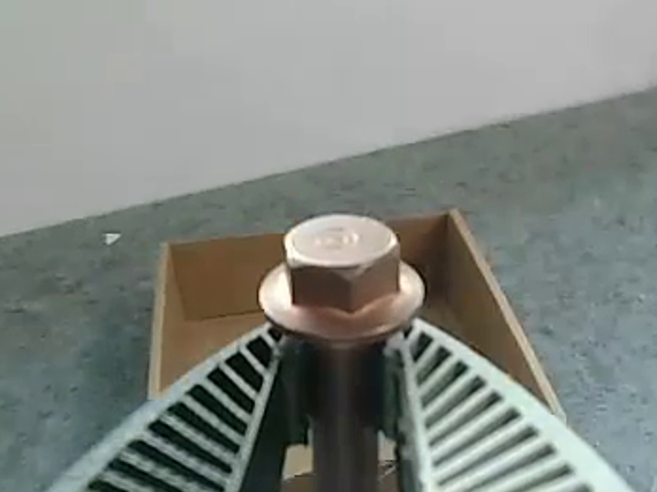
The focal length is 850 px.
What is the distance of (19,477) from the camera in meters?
0.366

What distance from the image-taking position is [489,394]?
3.99 inches

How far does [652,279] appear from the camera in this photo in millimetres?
460

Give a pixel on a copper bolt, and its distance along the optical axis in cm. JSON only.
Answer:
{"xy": [342, 400], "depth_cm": 11.5}

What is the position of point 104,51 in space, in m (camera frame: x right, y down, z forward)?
(-0.126, -0.109, 0.480)

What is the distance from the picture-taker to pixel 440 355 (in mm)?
109

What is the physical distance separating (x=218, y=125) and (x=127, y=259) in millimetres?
102

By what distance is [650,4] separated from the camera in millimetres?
600

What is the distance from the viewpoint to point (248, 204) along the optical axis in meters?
0.538

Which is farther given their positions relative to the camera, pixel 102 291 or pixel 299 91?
pixel 299 91

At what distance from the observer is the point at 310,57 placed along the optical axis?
0.527 metres

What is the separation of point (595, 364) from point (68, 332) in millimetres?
262

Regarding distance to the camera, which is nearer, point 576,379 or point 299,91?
point 576,379

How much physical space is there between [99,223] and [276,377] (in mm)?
433

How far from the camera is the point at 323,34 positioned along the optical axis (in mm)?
521

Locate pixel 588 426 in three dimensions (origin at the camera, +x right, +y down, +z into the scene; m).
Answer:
(0.114, 0.079, 0.376)

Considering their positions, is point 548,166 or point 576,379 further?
point 548,166

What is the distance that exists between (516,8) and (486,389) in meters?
0.502
